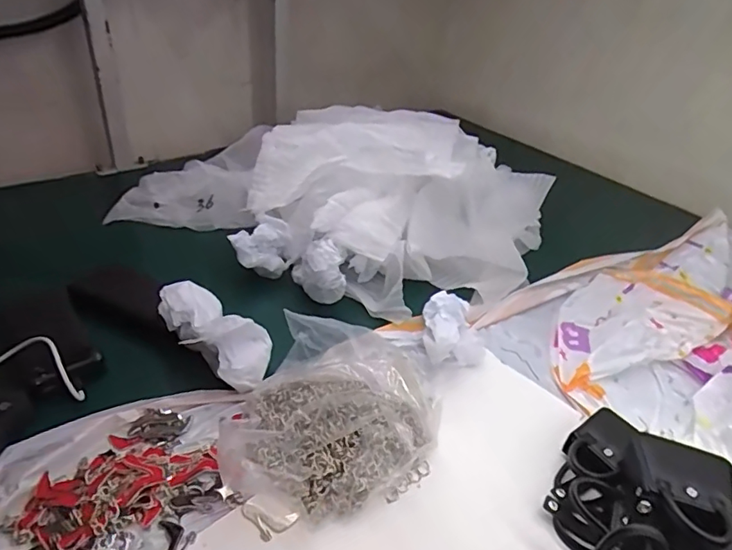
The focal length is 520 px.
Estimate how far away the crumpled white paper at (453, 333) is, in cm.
59.8
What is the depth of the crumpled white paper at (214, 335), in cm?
55.6
